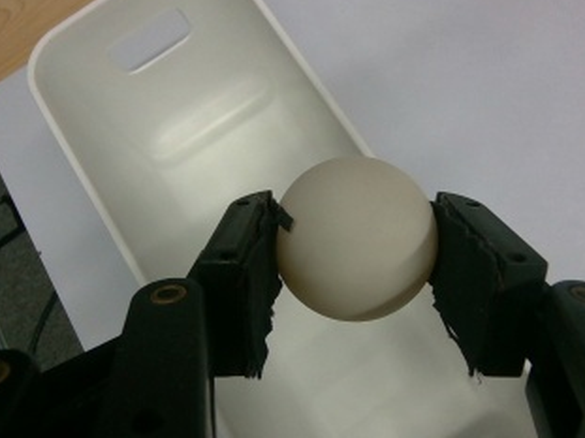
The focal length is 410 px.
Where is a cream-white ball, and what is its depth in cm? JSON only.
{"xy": [356, 239], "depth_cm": 9.4}
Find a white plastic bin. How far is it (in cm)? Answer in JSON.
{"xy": [190, 128], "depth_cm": 25.4}
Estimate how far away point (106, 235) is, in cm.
25.5
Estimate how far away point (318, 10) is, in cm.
26.4
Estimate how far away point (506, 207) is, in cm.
22.7
